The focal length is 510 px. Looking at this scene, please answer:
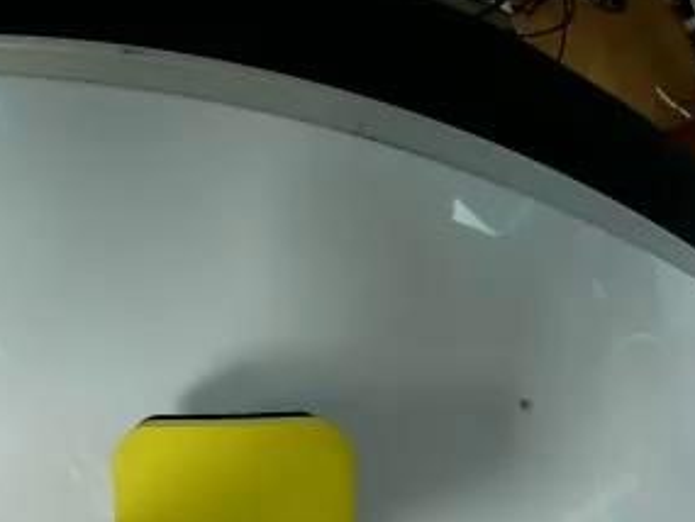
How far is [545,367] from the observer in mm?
183

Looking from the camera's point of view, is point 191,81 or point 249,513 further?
point 191,81

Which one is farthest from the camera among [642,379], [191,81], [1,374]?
[642,379]

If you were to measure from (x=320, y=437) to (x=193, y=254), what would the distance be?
0.075 metres

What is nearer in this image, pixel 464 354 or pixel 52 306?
pixel 52 306

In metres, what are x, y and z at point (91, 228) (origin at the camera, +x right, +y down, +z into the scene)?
(-0.073, -0.011, 0.136)

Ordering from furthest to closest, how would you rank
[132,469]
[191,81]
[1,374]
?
[191,81]
[1,374]
[132,469]

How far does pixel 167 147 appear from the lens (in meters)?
0.148

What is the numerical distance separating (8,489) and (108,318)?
60 mm

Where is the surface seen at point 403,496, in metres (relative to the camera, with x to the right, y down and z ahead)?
(0.021, 0.075, 0.155)

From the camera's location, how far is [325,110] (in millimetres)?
168

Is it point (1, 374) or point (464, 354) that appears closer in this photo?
point (1, 374)

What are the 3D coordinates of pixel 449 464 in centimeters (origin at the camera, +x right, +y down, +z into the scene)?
(3.7, 6.7, 16.3)

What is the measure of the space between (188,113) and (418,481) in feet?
0.458

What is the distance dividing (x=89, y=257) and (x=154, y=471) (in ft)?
0.249

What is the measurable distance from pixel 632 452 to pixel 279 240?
0.182 m

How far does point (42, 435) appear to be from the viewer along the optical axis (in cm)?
12.0

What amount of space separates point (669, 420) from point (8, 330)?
279 millimetres

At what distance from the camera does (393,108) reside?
178mm

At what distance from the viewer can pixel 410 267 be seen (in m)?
0.169

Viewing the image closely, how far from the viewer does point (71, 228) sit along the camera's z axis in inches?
5.28

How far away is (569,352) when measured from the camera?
0.189m

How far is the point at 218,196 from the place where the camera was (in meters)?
0.151
